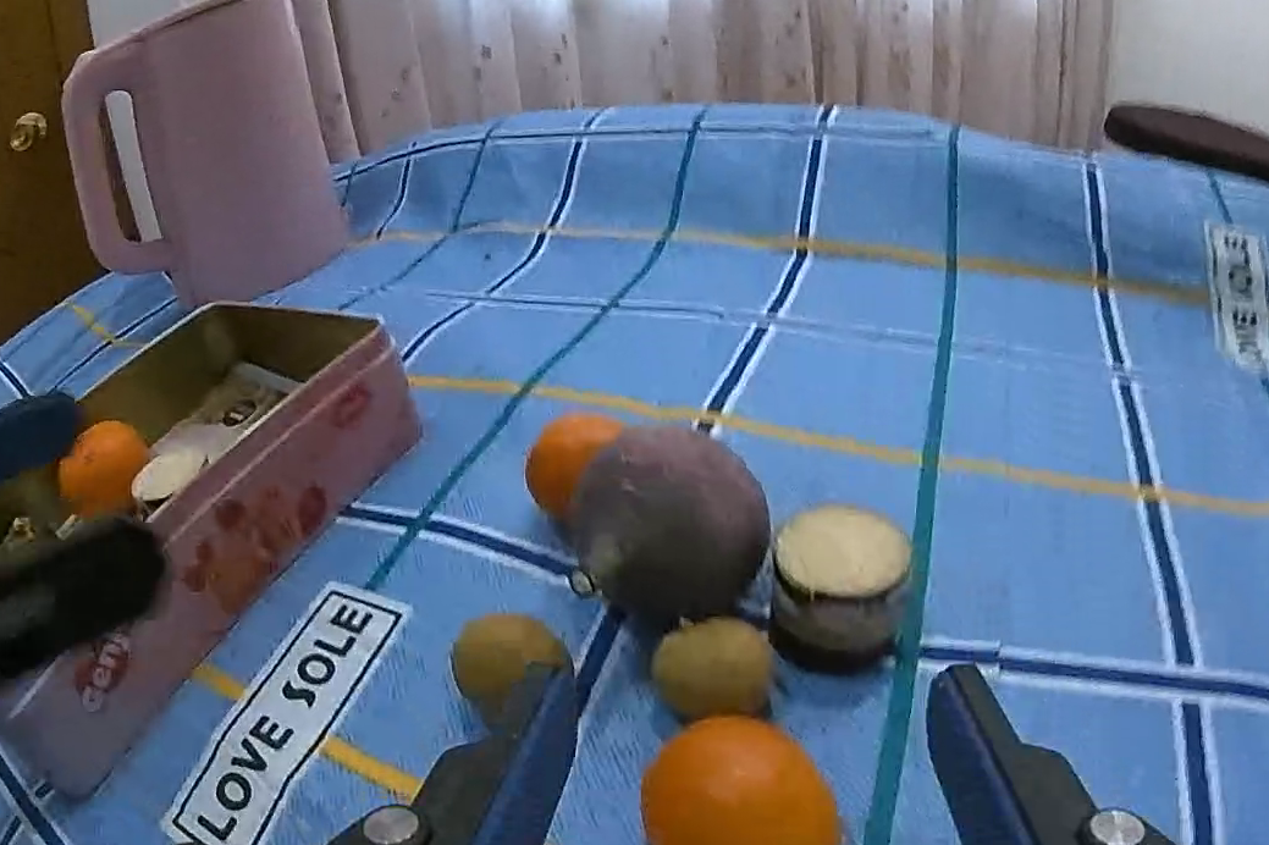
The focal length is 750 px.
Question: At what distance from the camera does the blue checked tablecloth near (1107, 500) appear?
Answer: Around 22.1 cm

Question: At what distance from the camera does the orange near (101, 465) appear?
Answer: Around 21.9 cm

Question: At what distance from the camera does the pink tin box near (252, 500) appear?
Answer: Around 19.8 cm

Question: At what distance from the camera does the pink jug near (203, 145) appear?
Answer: Around 34.9 cm

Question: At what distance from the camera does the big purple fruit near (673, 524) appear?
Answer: Around 16.9 cm

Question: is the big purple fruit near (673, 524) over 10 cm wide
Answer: No

